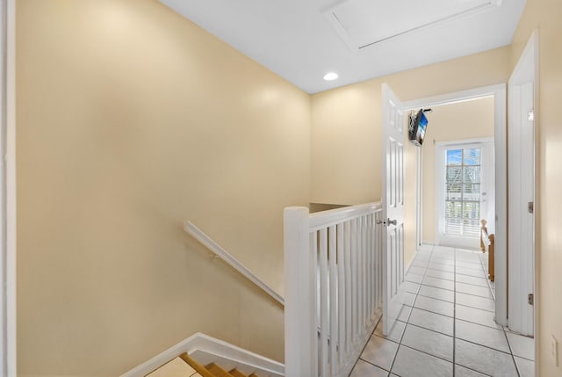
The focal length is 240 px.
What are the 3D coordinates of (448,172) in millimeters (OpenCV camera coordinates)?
(3400, -321, 4867)

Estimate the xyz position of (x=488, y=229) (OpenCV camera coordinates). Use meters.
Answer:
(3.81, 0.76, 4.39)

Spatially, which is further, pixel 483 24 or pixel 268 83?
pixel 268 83

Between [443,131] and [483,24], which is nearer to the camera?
[483,24]

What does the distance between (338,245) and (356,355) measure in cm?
92

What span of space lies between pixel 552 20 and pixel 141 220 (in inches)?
97.4

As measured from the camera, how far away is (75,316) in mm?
1302

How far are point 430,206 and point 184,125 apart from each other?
16.6 ft

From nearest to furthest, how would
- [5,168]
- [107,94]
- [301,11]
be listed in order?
[5,168]
[107,94]
[301,11]

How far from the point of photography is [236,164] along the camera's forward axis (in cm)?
220

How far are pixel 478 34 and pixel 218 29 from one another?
2.09 metres

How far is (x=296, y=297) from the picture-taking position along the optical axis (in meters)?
1.16

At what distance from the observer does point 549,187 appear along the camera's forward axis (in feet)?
3.89

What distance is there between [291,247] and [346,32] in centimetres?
176

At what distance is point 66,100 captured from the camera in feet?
4.16

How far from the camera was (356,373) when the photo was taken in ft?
5.31

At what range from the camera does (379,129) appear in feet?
8.79

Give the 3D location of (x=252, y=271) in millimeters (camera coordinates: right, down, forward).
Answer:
(-278, 813, 2332)

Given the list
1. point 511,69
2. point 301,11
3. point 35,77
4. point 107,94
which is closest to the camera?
point 35,77

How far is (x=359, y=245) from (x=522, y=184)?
144 cm

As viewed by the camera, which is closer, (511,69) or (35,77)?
(35,77)

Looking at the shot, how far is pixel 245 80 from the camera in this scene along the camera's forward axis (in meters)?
2.29

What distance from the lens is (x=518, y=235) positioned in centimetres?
195
